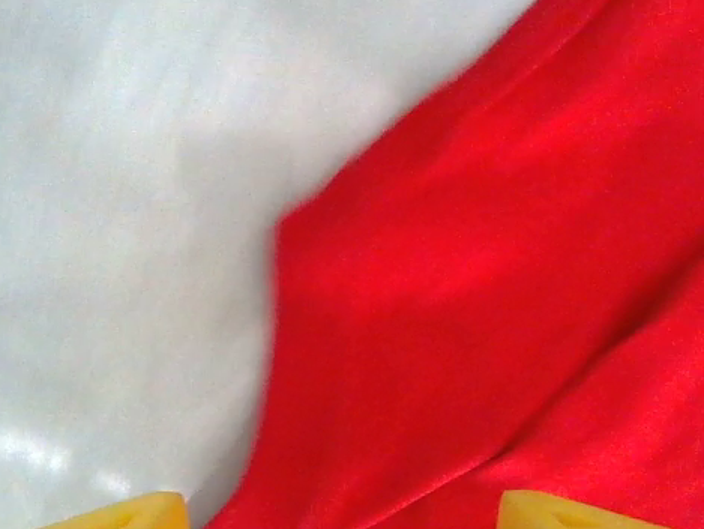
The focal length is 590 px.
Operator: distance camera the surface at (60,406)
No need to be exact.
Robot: 6in
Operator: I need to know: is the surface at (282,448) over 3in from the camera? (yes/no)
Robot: Yes
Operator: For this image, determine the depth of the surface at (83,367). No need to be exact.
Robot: 6in
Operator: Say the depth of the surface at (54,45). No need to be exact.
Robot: 6in
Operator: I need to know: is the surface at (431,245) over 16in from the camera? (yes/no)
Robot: No
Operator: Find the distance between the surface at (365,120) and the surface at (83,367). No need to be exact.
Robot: 4in
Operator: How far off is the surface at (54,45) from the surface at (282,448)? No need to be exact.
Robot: 5in
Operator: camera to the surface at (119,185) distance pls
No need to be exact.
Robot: 6in
